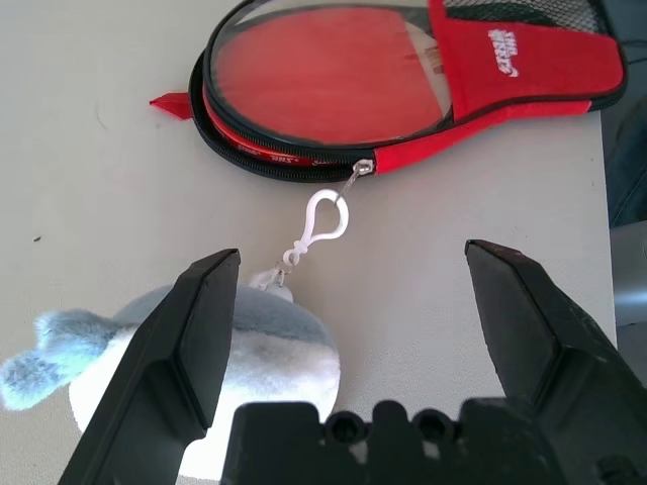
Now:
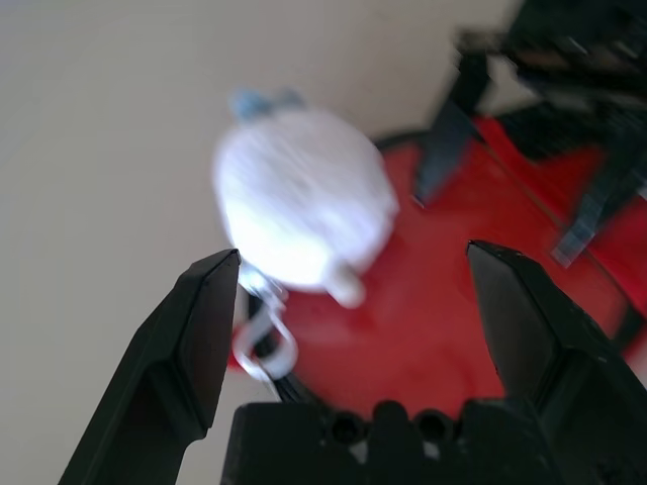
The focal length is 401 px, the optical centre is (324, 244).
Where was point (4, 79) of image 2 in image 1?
out of view
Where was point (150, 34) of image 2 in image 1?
out of view
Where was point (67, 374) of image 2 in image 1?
[39, 102]
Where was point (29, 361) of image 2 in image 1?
[5, 88]
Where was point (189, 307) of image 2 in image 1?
on the gripper
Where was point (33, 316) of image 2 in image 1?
[12, 60]
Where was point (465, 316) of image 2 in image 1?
[353, 117]
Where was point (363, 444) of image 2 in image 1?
on the gripper
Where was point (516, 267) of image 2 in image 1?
on the gripper
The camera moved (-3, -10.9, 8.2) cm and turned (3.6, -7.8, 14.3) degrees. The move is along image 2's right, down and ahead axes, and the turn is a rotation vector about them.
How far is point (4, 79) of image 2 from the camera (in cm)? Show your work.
Match in image 1: out of view, so can't triangulate
Estimated depth ≈ 46.1 cm
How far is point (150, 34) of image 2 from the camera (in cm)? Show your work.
Match in image 1: out of view, so can't triangulate
Estimated depth ≈ 44.5 cm
